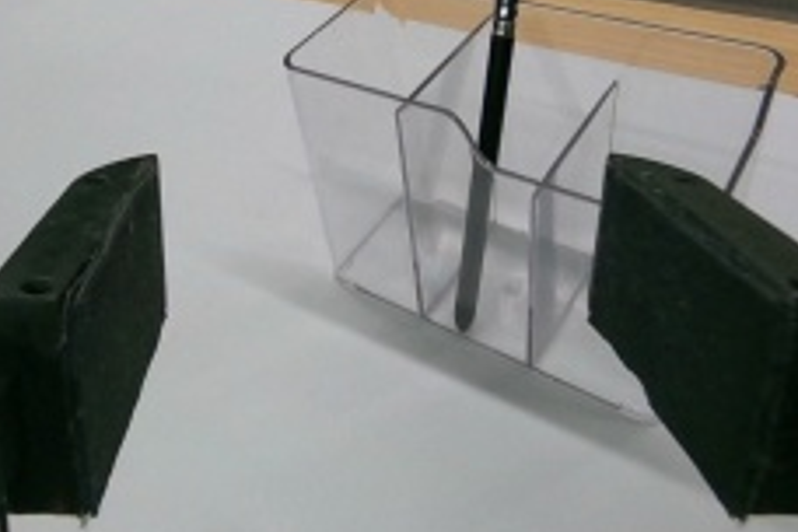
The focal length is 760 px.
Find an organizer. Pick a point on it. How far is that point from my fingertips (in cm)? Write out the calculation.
Where the fingertips would meet: at (373, 204), depth ≈ 11.2 cm
Organizer: at (656, 92), depth ≈ 22.6 cm
Forward = object depth - fingertip depth = 22.6 - 11.2 = 11.4 cm
Right of the fingertips ≈ 9.3 cm
Down from the fingertips ≈ -2.7 cm
Straight-line distance = √(forward² + right² + down²) = √(11.4² + 9.3² + (-2.7)²) = 15.0 cm
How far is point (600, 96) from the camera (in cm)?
23.9
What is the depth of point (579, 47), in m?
0.234
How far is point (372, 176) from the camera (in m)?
0.243
